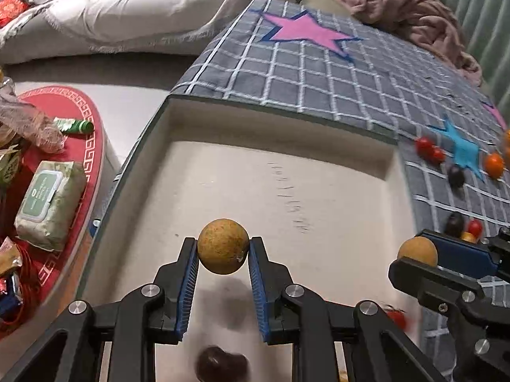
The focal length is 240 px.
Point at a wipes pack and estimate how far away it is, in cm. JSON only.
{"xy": [49, 198], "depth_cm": 31.9}
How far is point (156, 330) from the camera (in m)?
0.065
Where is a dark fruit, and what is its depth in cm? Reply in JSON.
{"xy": [221, 366], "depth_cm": 9.6}
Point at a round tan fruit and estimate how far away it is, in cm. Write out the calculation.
Position in the image: (223, 252)
Edges: (215, 273), (229, 219)
Apparent size = sqrt((229 - 215)^2 + (273 - 219)^2) = 56 px
Real size: about 2.7 cm
Depth = focal length * real size / apparent size = 240 * 2.7 / 56 = 11.6 cm
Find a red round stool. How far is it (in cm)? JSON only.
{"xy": [92, 150], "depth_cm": 45.0}
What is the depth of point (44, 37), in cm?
100.1
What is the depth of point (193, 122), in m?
0.202
